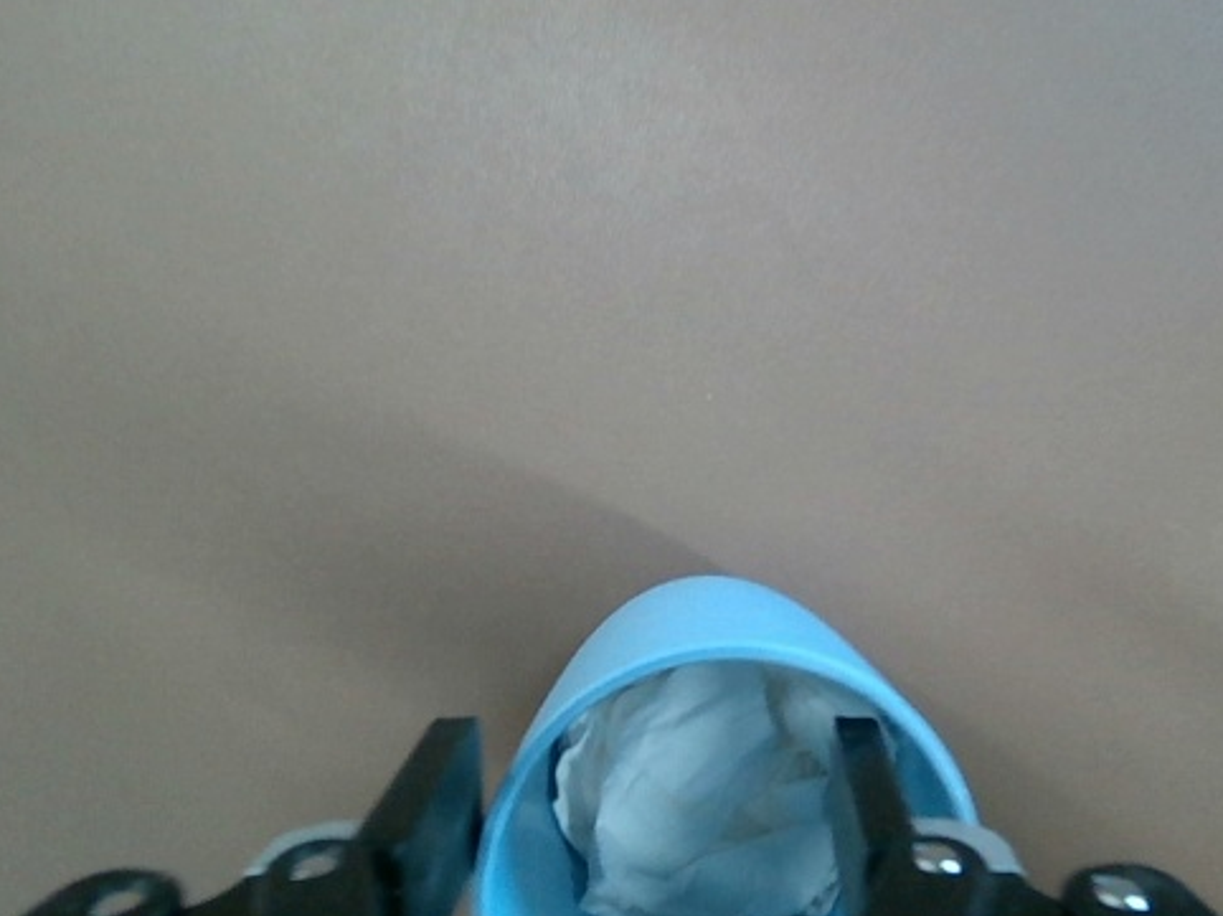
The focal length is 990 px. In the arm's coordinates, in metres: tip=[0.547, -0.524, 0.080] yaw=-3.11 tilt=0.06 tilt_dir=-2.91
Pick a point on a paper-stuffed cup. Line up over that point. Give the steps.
Paper-stuffed cup: pixel (711, 803)
Going straight down, the gripper lands at: (655, 720)
Offset right in the image ≈ 0.010 m
Offset up in the image ≈ -0.016 m
Image right, in the arm's axes = (cos(yaw), sin(yaw)) = (cos(-3.11), sin(-3.11)) = (-1.000, -0.032)
Image up, in the arm's axes = (-sin(yaw), cos(yaw)) = (0.032, -1.000)
Move = offset right × image right + offset up × image up = 0.010 × (-1.000, -0.032) + (-0.016) × (0.032, -1.000) = (-0.011, 0.016) m
Target = tip + move = (0.547, -0.524) + (-0.011, 0.016) = (0.536, -0.508) m
Distance to move = √((-0.011)² + 0.016²) = 0.019 m
Lined up to begin with (within 0.02 m)? 0.019 < 0.02, so yes
